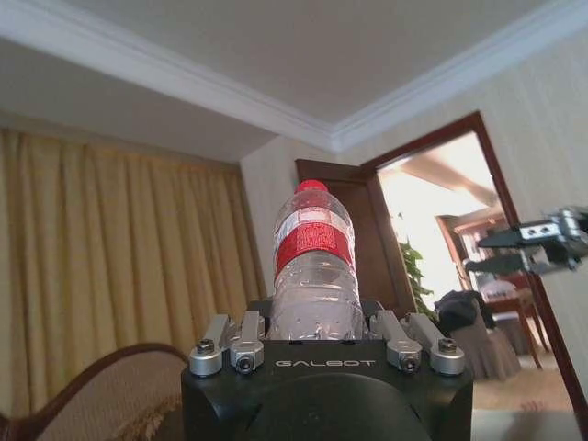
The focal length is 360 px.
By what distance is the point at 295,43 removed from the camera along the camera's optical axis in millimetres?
2015

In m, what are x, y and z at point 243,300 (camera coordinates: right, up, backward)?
(-0.415, -0.598, -2.846)

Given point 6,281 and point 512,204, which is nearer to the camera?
point 6,281

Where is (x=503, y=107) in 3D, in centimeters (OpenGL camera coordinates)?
(132.7, 74.7, -229.0)

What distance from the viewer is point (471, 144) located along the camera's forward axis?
8.134 ft

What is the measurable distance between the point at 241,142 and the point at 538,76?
6.262ft

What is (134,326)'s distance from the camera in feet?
7.190

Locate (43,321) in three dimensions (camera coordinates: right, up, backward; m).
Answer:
(-1.293, -0.494, -1.837)

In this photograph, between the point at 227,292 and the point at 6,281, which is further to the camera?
the point at 227,292

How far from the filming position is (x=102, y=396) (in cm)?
141.5

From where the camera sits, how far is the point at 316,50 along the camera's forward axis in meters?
2.101

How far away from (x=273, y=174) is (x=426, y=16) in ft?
4.323

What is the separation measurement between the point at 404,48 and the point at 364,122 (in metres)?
0.758

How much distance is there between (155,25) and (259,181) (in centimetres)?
119.3

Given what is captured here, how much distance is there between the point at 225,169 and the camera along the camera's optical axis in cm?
319.6

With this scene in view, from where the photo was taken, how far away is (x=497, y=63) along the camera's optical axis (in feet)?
7.595

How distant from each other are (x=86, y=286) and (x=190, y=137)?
3.551ft

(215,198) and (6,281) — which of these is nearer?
(6,281)

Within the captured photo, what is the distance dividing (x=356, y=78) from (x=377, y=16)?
543 mm

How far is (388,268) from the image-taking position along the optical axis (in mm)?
2610

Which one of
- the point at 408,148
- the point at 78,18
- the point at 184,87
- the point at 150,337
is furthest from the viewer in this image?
the point at 408,148

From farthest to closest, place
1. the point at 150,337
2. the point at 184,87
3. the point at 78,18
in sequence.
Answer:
1. the point at 150,337
2. the point at 184,87
3. the point at 78,18

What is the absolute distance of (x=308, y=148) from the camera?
2727 mm
